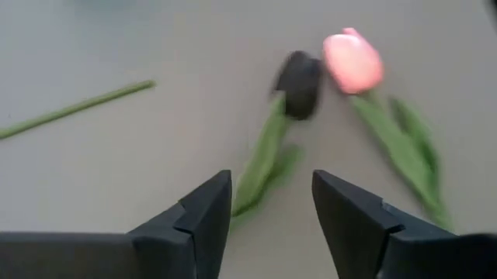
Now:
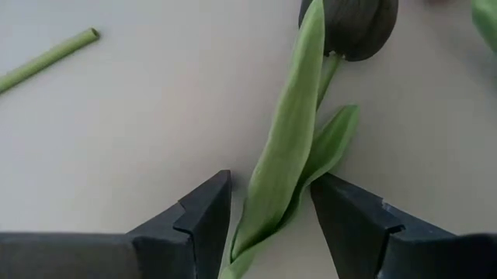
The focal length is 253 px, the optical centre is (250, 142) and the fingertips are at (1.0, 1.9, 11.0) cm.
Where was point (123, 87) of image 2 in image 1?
[162, 117]
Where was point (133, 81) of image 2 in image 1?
[169, 115]
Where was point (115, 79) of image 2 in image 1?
[158, 112]
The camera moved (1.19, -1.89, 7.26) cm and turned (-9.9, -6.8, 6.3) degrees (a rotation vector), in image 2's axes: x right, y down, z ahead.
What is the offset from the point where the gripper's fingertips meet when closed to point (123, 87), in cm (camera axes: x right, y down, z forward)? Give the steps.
Same point in image 1: (162, 117)
Lens distortion: small
Corrected for the turn = (162, 117) rotated by (9.9, 6.8, -6.3) degrees = (188, 82)
Shift in x = 188 - 123 = 65 px
Pixels from centre = 188 - 250 = -62 px
Depth = (focal length · move right - pixels from centre · move ahead) / shift = (253 · 1.19 - (-62) · 7.26) / 65 = (301.07 - (-450.12)) / 65 = 751.19 / 65 = 11.6 cm
Right of the camera = (x - centre x) · depth / focal length = (123 - 250) · 11.6 / 253 = -5.8 cm
Down from the camera = (y - centre y) · depth / focal length = (87 - 142) · 11.6 / 253 = -2.5 cm
From the fingertips = (right, down, depth) - fingertips = (-5.8, -2.5, 11.6) - (1.0, 1.9, 11.0) = (-6.8, -4.4, 0.6) cm
If I closed now, would that point be between the fingertips? no
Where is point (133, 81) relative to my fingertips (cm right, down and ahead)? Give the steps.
Same point in image 1: (169, 115)
Lens distortion: small
Corrected for the turn = (169, 115) rotated by (9.9, 6.8, -6.3) degrees = (194, 79)
Shift in x = 194 - 133 = 61 px
Pixels from centre = 194 - 250 = -56 px
Depth = (focal length · move right - pixels from centre · move ahead) / shift = (253 · 1.19 - (-56) · 7.26) / 61 = (301.07 - (-406.56)) / 61 = 707.63 / 61 = 11.6 cm
Right of the camera = (x - centre x) · depth / focal length = (133 - 250) · 11.6 / 253 = -5.4 cm
Down from the camera = (y - centre y) · depth / focal length = (81 - 142) · 11.6 / 253 = -2.8 cm
From the fingertips = (right, down, depth) - fingertips = (-5.4, -2.8, 11.6) - (1.0, 1.9, 11.0) = (-6.4, -4.7, 0.6) cm
If I closed now, would that point be between the fingertips? no
